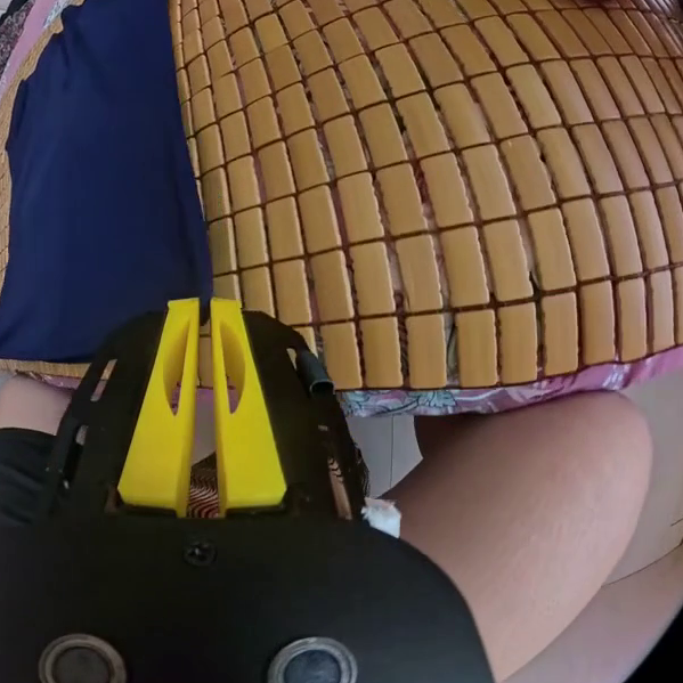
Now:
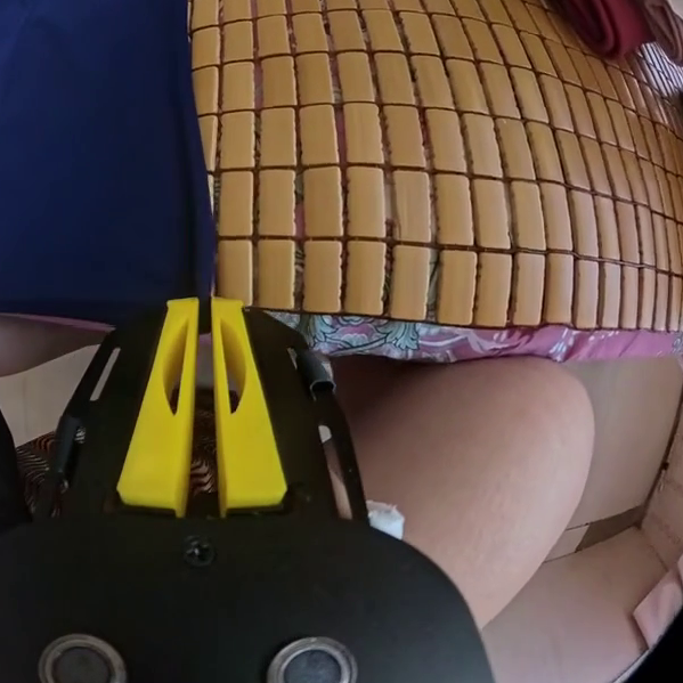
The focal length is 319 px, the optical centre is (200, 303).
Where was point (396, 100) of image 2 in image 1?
[389, 161]
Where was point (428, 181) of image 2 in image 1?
[433, 244]
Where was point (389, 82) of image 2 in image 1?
[379, 141]
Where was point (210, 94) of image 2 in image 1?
[221, 195]
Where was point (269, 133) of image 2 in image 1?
[276, 226]
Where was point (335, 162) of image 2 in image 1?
[338, 244]
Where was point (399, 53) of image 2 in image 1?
[383, 102]
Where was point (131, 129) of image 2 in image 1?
[166, 237]
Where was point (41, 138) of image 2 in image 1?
[100, 248]
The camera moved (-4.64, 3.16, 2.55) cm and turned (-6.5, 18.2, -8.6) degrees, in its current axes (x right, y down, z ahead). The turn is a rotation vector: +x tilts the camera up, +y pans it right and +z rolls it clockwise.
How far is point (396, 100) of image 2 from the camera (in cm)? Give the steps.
Match in image 1: (389, 161)
Lens distortion: too large to triangulate
Depth by eye ~ 14.1 cm
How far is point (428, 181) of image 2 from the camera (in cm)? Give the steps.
Match in image 1: (433, 244)
Lens distortion: too large to triangulate
Depth by eye ~ 13.8 cm
